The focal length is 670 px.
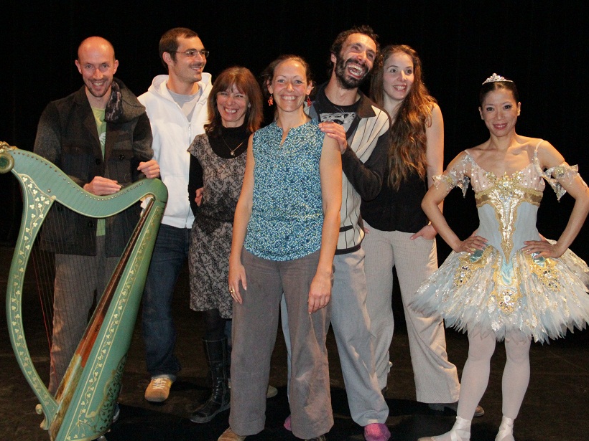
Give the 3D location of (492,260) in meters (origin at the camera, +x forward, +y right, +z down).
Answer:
(2.38, 0.70, 0.14)

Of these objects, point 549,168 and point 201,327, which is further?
point 201,327

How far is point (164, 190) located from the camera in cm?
224

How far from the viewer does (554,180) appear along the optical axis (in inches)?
93.4

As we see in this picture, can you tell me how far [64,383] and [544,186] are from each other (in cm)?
178

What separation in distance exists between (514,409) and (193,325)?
83.7 inches

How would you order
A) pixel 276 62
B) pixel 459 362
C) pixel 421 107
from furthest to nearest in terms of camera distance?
1. pixel 459 362
2. pixel 421 107
3. pixel 276 62

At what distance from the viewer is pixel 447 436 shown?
2399mm

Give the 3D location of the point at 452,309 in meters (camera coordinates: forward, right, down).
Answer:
(2.34, 0.55, 0.31)

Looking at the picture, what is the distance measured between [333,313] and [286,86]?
0.82 metres

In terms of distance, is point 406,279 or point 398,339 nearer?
point 406,279

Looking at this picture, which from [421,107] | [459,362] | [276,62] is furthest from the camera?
[459,362]

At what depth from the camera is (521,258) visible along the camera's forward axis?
2358mm

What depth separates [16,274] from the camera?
178cm

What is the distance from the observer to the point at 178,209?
111 inches

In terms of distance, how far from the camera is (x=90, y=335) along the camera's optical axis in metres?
2.20

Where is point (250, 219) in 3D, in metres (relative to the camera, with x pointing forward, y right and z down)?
(2.30, -0.15, 0.00)

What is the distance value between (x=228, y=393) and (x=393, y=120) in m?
1.29

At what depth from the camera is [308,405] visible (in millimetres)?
2260

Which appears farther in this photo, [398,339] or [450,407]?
[398,339]

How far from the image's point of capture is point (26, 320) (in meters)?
4.02

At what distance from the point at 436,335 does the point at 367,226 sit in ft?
1.69

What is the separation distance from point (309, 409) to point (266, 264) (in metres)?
0.51
